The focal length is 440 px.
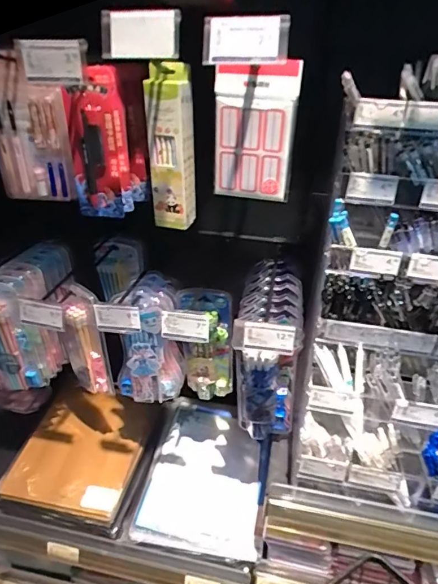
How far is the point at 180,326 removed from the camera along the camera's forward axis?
23.81 inches

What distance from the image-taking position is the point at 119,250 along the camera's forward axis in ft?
2.87

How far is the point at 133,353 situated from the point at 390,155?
0.51 m

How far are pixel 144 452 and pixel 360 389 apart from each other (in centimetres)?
55.3

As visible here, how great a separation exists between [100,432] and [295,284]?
21.68 inches

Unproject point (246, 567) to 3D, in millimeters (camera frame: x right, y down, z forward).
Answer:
(51, 510, 816)

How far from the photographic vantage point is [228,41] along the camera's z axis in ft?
1.48

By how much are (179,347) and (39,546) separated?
510 mm

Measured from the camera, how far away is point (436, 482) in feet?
2.05

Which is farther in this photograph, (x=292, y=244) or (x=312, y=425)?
(x=292, y=244)

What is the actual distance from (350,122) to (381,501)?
1.860 feet

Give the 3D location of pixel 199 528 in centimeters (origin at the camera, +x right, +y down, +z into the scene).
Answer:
(-3.6, 44.4, 82.8)

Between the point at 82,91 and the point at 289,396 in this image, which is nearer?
the point at 82,91

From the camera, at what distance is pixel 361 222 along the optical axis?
2.360 feet

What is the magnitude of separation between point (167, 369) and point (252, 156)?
0.41 meters

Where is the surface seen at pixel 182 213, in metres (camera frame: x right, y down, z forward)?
(-0.050, -0.108, 0.613)

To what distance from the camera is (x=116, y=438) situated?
974 millimetres

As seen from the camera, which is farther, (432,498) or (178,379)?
(178,379)

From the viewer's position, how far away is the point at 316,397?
65.0cm

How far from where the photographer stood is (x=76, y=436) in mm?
971

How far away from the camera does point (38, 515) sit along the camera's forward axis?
0.86 meters

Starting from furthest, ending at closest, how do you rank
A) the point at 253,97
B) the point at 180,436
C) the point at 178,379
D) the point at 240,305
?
the point at 180,436, the point at 178,379, the point at 240,305, the point at 253,97

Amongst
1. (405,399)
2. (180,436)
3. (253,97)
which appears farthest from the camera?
(180,436)
